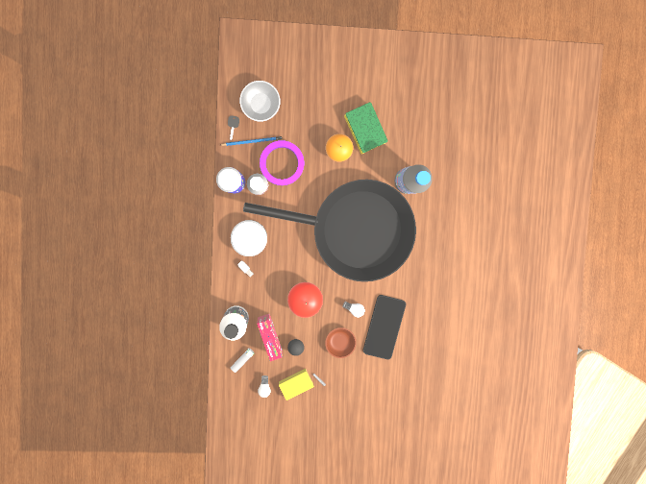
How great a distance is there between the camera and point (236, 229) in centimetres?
119.3

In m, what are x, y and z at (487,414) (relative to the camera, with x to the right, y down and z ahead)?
(0.416, 0.436, 1.316)

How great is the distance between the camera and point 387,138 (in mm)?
1242

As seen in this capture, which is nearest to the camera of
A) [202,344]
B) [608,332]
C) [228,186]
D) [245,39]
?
[228,186]

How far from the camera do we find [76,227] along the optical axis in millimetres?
1887

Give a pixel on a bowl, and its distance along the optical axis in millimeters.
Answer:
(340, 343), 1266 millimeters

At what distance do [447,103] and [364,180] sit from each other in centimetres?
28.1

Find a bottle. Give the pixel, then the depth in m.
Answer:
[258, 183], 1.126 m

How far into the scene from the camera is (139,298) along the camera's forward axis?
1.926 metres

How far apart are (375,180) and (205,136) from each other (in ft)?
2.937

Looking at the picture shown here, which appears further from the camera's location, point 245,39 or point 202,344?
point 202,344

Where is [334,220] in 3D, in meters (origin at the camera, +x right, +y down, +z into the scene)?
(0.026, -0.052, 1.242)

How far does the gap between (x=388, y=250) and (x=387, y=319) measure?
16.9 cm

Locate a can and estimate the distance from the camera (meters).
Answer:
[249,238], 1.197 meters

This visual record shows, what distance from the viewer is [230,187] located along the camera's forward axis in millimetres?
1087

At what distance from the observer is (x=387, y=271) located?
1.230 metres

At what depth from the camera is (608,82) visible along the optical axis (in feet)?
6.611

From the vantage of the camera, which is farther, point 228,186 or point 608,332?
point 608,332

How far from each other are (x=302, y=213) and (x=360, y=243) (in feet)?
0.535

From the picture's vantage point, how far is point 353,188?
122.4 centimetres
